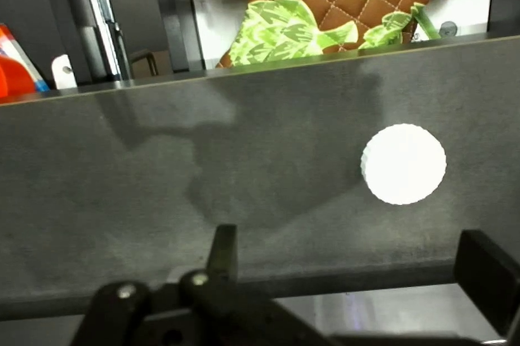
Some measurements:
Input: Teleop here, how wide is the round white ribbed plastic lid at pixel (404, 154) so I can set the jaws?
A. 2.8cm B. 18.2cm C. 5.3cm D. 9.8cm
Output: C
